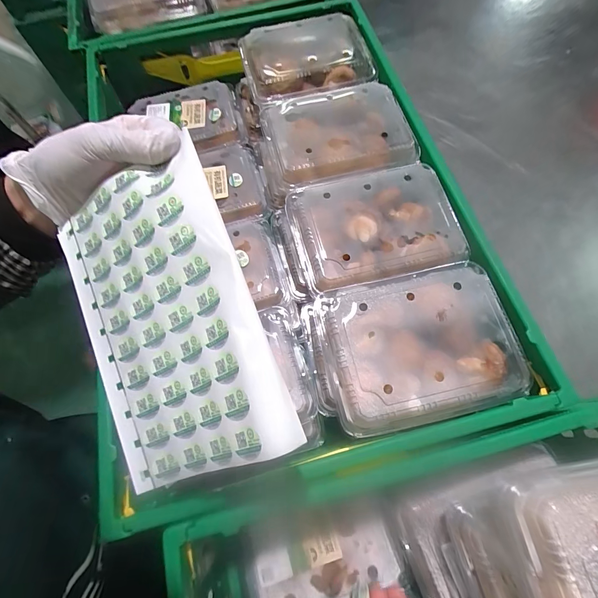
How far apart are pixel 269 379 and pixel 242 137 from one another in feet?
1.418

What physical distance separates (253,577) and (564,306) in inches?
22.82

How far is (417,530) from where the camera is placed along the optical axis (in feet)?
0.970

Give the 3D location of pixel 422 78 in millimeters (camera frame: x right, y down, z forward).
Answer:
(261, -464, 685)

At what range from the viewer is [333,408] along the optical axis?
0.353 m

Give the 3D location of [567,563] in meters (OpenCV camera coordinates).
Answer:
(0.137, 0.135, 0.166)

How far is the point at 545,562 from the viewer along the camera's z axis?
172mm

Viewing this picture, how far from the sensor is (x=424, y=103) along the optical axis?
2.198ft

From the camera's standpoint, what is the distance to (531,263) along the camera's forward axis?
0.558m

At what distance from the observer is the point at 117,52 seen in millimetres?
478

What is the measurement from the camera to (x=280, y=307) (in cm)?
38.9

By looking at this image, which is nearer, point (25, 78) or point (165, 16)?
point (165, 16)

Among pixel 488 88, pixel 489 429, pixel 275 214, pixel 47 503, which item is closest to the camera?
pixel 47 503

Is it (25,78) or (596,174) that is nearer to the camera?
(596,174)

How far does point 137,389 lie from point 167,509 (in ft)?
0.340

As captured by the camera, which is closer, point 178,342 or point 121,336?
point 178,342

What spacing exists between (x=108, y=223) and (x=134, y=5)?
489 mm

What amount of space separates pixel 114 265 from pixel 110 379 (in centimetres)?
8.2

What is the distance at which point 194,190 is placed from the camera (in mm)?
201

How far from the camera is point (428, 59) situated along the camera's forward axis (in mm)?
694

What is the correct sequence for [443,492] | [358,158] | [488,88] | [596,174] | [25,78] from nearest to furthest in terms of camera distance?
[443,492]
[358,158]
[596,174]
[488,88]
[25,78]

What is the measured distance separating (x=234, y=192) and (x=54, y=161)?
0.235 metres

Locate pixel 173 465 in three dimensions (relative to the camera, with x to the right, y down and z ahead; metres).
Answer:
(-0.083, 0.110, 0.216)
